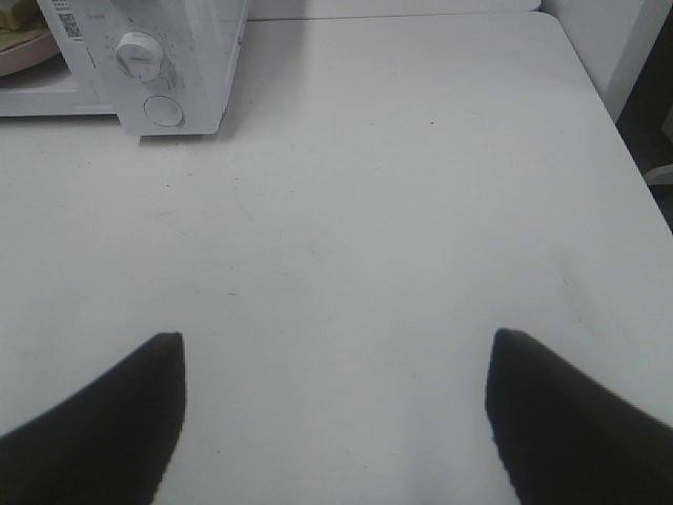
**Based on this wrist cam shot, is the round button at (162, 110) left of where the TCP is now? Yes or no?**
yes

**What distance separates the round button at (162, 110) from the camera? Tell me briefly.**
Maybe 0.499 m.

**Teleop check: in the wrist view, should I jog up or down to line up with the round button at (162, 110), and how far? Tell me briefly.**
Nudge it 0.001 m up.

